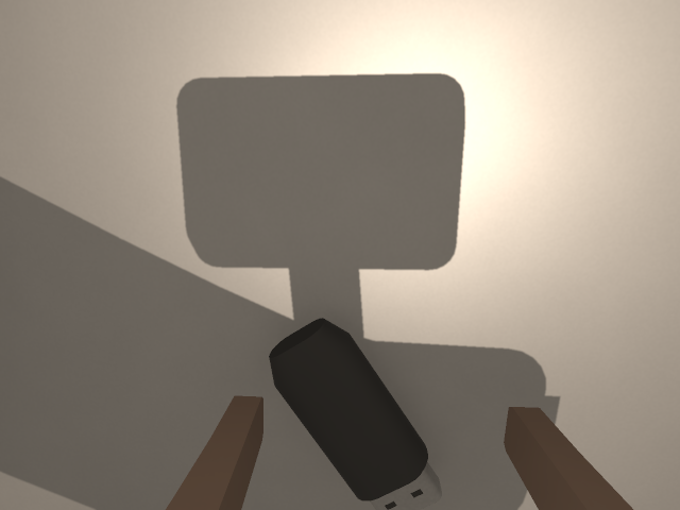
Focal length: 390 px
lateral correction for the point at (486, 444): Right
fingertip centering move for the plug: Left: 0.6 centimetres, up: 0.0 centimetres
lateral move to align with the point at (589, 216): Right: 4.2 centimetres
